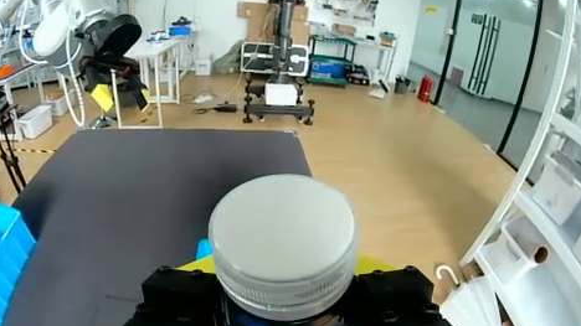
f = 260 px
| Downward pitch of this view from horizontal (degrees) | 33 deg |
